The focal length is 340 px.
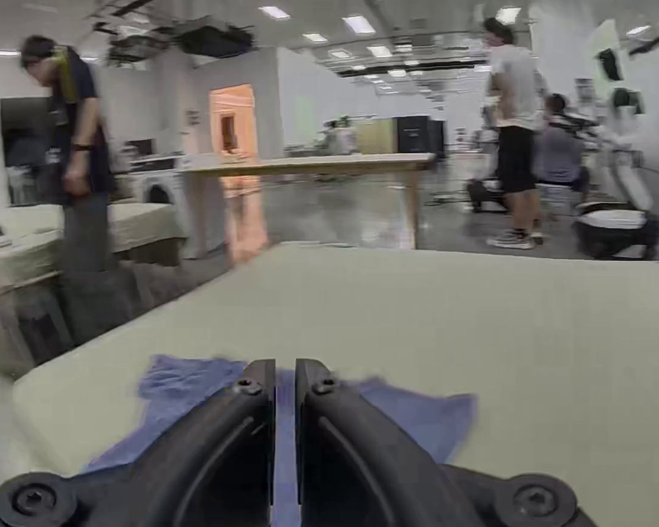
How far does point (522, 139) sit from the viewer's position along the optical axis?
7.575ft

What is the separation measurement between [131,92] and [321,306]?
7.584 metres

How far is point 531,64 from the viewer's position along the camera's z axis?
6.770ft

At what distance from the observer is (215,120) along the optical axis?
24.117 ft

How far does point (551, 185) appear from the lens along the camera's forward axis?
260.5 centimetres

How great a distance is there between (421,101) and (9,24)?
895.3cm

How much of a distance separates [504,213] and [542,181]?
98.3cm

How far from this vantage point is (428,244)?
2863 millimetres

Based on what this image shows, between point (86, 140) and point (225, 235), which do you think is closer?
point (86, 140)

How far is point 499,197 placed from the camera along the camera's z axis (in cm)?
347.6

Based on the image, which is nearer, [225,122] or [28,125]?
[28,125]

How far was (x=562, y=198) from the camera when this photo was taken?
260.0 centimetres

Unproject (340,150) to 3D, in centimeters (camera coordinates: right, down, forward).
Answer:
(24.8, -214.3, 628.6)

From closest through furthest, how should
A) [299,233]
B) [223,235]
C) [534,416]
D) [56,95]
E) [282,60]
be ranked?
1. [534,416]
2. [56,95]
3. [223,235]
4. [299,233]
5. [282,60]

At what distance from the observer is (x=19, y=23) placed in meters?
3.415

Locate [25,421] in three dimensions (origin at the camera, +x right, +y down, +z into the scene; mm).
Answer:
(-487, 293, 385)

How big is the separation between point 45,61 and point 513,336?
180.0cm

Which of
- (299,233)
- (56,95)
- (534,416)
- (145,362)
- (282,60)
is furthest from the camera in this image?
(282,60)

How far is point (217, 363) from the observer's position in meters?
0.600

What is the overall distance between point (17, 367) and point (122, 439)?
1.173 metres

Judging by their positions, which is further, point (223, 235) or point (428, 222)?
point (428, 222)

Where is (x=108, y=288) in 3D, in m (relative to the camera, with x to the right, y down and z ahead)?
(-0.862, 0.124, 1.169)

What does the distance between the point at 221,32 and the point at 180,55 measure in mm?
1691
